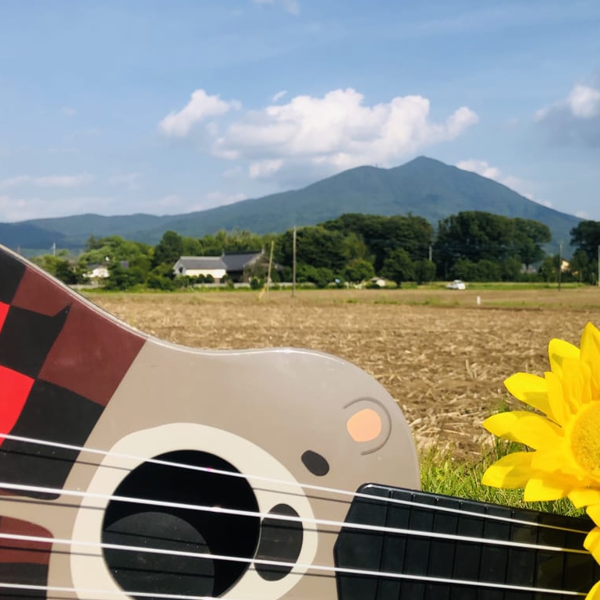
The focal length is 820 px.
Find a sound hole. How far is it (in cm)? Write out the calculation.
Position in the image: (179, 532)
Edges: (128, 592), (233, 468)
Span in the image = sqrt((233 - 128)^2 + (592 - 468)^2) = 162 px
Real span ≈ 5.3 cm
Depth = focal length * real span / span in the image = 820 * 5.3 / 162 = 26.8 cm
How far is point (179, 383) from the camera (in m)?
0.266
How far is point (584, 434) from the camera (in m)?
0.265
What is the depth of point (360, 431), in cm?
26.7
